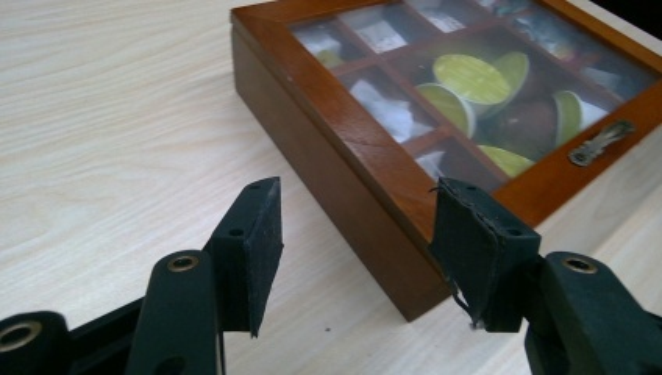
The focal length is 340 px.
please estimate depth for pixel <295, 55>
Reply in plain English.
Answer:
Pixel <295, 55> has a depth from the camera of 184 millimetres.
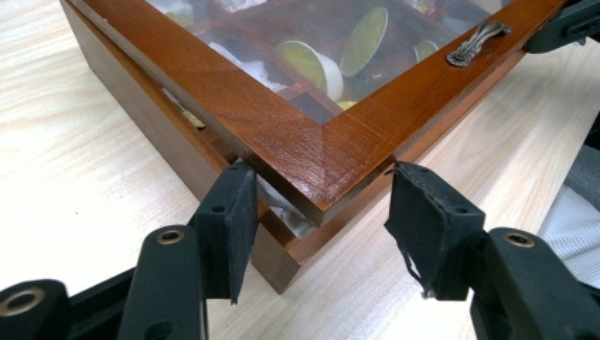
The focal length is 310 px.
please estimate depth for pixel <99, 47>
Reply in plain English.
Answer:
Pixel <99, 47> has a depth from the camera of 157 millimetres.
